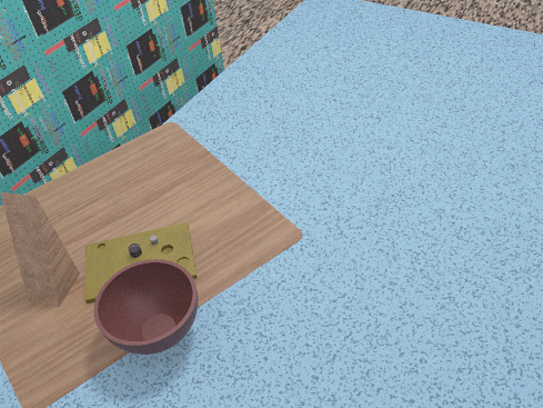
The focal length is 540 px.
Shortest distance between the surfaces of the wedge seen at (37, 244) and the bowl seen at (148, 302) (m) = 0.09
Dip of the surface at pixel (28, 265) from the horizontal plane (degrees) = 69
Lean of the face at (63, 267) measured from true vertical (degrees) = 0
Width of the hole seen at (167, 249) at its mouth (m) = 0.02
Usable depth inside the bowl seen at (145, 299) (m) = 0.06
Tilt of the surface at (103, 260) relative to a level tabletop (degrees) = 0
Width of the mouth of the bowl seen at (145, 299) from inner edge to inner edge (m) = 0.11
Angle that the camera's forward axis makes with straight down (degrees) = 45
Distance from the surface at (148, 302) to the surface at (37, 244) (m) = 0.16
